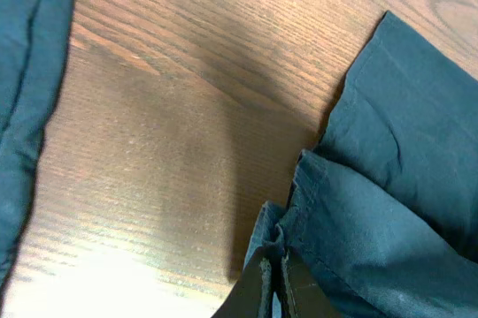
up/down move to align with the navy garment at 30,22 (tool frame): up 71 mm
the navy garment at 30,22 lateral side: left
